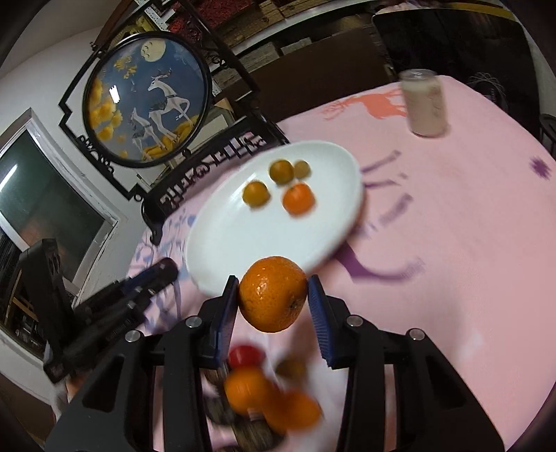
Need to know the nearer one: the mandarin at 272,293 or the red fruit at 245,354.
mandarin

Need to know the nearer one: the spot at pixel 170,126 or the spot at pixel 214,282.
spot at pixel 214,282

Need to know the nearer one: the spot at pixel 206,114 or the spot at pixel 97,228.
spot at pixel 206,114

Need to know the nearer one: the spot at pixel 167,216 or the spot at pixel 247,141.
spot at pixel 247,141

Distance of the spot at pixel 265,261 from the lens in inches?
5.0

